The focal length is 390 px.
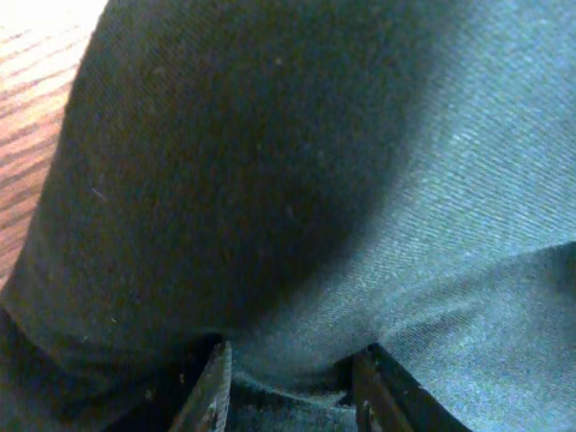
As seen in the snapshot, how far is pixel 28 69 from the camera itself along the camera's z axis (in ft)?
0.294

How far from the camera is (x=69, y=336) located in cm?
9.6

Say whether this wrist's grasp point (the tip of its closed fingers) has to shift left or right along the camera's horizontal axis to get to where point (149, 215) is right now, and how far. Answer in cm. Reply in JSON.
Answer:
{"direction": "left", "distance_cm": 3.2}

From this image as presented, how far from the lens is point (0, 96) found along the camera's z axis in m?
0.090

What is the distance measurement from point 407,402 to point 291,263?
3.8cm

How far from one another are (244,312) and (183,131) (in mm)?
43

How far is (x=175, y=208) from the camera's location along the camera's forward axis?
0.289ft

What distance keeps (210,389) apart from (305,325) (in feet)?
0.084

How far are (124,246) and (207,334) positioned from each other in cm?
2.8

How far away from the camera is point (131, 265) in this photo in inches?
3.57

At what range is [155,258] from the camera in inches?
3.54

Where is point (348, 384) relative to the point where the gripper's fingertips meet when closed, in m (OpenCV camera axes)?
(0.015, 0.011, 0.008)

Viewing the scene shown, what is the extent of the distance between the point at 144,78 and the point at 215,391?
6.9 cm

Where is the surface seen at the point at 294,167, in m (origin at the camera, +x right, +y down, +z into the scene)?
(0.001, -0.011, 0.085)

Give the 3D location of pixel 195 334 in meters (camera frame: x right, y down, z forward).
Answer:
(-0.022, 0.028, 0.093)

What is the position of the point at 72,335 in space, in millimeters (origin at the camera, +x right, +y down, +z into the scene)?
(-53, 29, 95)

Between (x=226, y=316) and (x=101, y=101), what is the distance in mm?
57

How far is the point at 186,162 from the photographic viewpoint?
0.087 meters

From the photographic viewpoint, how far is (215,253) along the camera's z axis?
0.089 meters

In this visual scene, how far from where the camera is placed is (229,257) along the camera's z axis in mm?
89

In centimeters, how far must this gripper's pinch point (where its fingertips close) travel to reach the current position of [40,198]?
7.2
